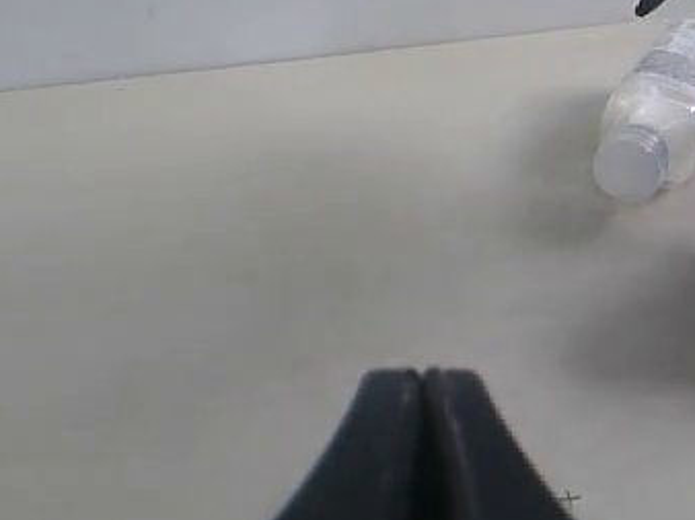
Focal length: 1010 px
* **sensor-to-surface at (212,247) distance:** 54.2 cm
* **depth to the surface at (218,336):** 48.8 cm
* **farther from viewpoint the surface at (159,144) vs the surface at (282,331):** The surface at (159,144)
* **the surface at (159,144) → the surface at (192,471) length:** 25.3 cm
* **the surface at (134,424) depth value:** 44.4 cm
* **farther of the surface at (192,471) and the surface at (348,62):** The surface at (348,62)
